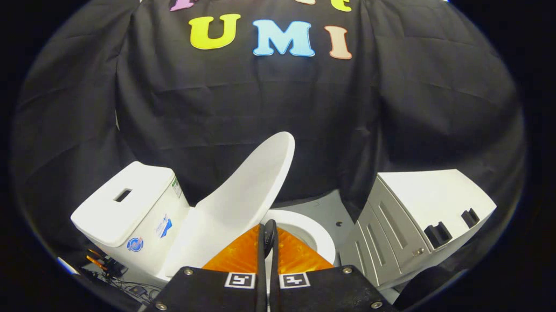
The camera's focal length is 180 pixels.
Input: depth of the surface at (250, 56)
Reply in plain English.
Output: Roughly 90.6 cm.
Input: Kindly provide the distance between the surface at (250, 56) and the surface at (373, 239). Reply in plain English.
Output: The distance is about 120.9 cm.
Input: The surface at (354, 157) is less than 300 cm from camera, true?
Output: Yes
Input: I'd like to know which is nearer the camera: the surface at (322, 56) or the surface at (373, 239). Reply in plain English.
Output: Should be the surface at (373, 239).
